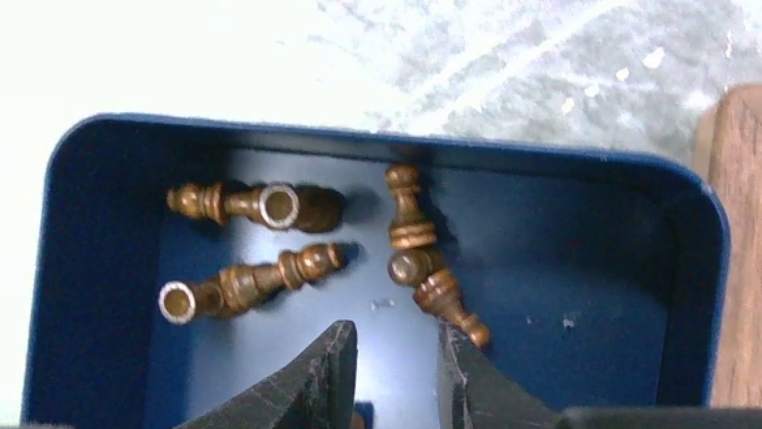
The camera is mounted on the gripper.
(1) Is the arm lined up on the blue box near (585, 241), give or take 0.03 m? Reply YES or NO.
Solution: NO.
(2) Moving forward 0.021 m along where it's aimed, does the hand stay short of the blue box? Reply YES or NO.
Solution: YES.
